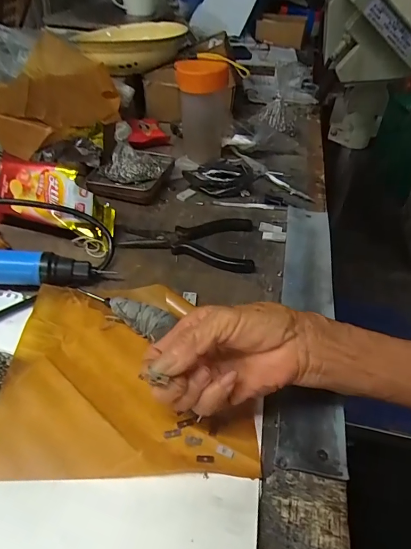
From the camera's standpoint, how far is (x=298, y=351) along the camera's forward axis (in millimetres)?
261

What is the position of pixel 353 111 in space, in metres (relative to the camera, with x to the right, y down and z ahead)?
(0.249, -0.274, 0.654)

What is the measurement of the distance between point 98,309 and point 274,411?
191 mm

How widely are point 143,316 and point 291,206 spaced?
28.5 centimetres

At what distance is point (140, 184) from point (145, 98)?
300mm

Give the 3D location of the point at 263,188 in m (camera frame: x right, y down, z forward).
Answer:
(0.087, -0.129, 0.583)

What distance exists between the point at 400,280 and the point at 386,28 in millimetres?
1295

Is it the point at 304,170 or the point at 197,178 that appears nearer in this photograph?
the point at 197,178

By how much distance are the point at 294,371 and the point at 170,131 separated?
594mm

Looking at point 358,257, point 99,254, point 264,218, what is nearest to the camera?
point 99,254

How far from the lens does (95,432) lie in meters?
0.286

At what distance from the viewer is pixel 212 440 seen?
11.34 inches

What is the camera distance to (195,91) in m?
0.554

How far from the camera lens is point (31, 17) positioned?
4.515 feet

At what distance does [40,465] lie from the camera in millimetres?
273

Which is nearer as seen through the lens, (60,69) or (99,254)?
(99,254)

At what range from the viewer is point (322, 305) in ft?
1.309

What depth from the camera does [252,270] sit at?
1.424 ft

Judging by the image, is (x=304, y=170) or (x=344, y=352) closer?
(x=344, y=352)

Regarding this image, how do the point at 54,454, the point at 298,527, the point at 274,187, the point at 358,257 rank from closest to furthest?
the point at 298,527 < the point at 54,454 < the point at 274,187 < the point at 358,257

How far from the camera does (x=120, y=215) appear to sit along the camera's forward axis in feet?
1.689

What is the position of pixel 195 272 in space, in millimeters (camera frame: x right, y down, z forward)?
(-11, -2, 431)

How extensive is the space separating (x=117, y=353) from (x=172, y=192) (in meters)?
0.291
